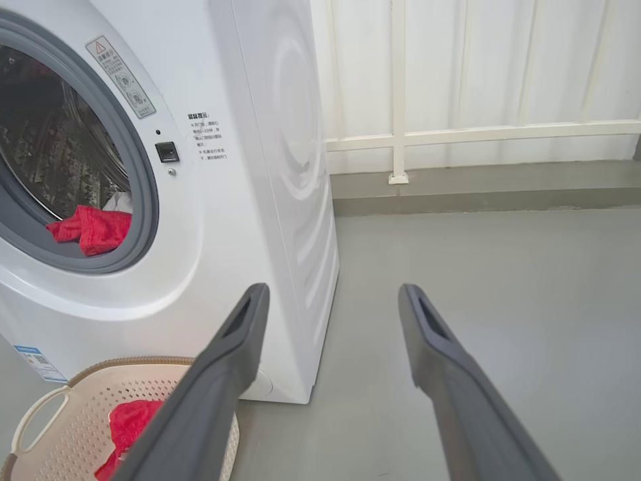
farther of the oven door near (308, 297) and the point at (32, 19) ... No oven door visible
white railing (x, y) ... (498, 131)
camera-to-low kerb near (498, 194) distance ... 1.13 metres
